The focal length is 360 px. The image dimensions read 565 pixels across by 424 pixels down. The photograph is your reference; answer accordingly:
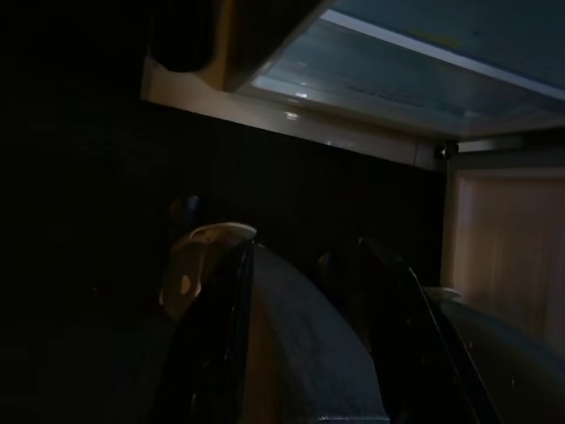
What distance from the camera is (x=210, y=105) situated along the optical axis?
62.3 cm

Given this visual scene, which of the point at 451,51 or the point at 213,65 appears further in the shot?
the point at 213,65

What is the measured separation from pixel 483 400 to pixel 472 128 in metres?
0.753

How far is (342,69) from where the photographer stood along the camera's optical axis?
479 millimetres

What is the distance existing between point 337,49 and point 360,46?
2.8 centimetres

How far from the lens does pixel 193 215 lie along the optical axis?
0.595 meters

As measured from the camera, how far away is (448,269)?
75.6 centimetres

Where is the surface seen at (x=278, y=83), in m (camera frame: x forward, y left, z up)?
(0.553, 0.011, 0.196)

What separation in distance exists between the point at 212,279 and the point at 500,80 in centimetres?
52.4

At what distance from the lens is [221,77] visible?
627 millimetres

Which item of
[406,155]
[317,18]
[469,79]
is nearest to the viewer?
[317,18]

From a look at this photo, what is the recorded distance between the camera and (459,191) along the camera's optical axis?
741mm

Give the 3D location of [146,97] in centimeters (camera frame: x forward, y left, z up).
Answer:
(58.8, 22.8, 18.6)

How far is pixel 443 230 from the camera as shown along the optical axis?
77.7cm

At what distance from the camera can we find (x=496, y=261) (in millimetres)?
666

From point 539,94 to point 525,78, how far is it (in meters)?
0.062

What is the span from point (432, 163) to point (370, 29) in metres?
0.506

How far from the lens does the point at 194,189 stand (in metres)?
0.610

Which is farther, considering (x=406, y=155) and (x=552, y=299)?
(x=406, y=155)

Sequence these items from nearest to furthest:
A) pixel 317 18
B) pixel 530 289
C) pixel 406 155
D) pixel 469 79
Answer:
pixel 317 18
pixel 469 79
pixel 530 289
pixel 406 155

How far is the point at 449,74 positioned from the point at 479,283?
1.406 ft

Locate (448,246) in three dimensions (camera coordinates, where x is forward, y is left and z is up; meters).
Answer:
(0.759, -0.345, -0.074)

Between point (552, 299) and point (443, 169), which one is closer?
point (552, 299)
